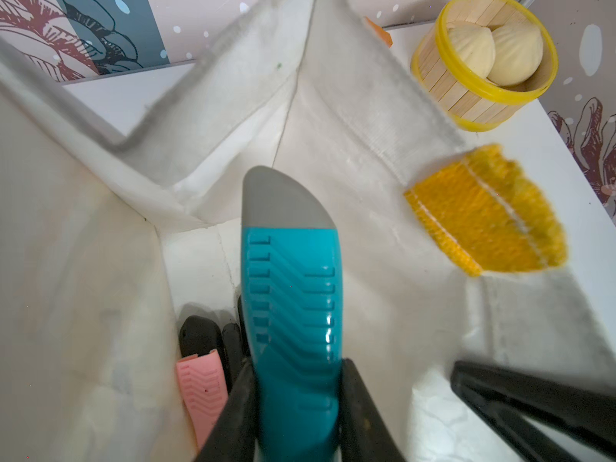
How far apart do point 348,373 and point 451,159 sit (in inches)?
2.72

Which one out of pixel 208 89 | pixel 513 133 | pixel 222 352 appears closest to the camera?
pixel 208 89

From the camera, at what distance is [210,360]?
21.0 cm

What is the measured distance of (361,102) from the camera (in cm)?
8.5

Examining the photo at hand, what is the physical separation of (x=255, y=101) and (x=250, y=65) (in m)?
0.014

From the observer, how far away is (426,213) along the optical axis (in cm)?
9.4

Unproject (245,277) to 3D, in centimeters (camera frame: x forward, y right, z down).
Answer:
(8.1, -2.0, 1.4)

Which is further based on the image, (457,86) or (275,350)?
(457,86)

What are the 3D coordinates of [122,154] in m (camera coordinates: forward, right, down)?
(0.062, -0.047, -0.018)

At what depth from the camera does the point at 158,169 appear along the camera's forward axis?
2.87 inches

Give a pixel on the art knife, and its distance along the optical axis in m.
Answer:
[293,304], 0.078 m

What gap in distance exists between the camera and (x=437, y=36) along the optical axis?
1.085 feet

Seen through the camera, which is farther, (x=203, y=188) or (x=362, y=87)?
(x=203, y=188)

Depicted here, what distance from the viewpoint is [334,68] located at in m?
0.083

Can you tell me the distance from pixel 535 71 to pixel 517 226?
0.424 m

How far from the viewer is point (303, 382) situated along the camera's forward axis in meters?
0.076

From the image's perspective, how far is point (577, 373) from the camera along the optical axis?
82mm

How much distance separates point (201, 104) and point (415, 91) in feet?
0.188
